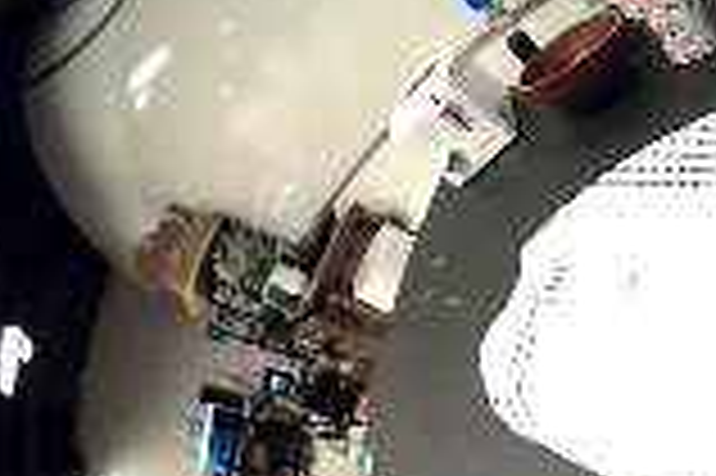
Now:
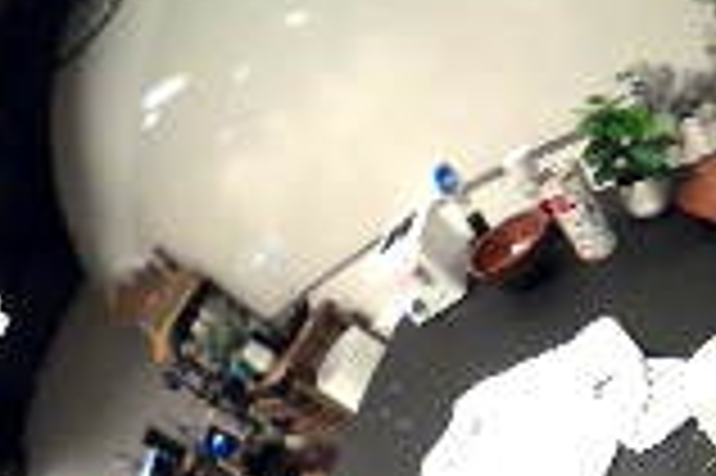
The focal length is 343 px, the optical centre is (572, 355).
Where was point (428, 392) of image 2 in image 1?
[482, 252]
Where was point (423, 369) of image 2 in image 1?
[472, 229]
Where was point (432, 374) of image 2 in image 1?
[485, 228]
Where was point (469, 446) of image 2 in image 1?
[543, 313]
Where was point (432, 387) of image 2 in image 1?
[488, 244]
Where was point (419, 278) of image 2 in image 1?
[453, 122]
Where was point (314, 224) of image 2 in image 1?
[325, 118]
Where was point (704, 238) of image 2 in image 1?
out of view
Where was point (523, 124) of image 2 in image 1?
out of view
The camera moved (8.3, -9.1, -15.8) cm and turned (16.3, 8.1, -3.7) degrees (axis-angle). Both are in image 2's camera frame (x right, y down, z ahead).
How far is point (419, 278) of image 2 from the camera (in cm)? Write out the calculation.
Match in image 1: (453, 122)
Lens distortion: too large to triangulate
Depth: about 70.9 cm
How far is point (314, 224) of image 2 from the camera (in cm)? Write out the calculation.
Match in image 1: (325, 118)
Lens distortion: too large to triangulate
Depth: about 103.4 cm
